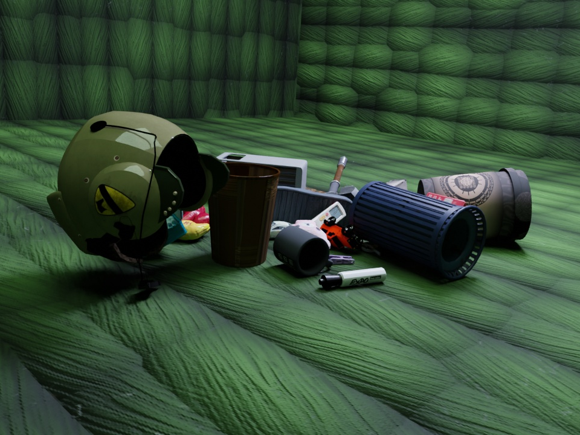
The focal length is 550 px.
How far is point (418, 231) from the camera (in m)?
1.01
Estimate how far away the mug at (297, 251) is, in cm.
100.1
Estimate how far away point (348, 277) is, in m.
0.93
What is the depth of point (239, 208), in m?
0.94
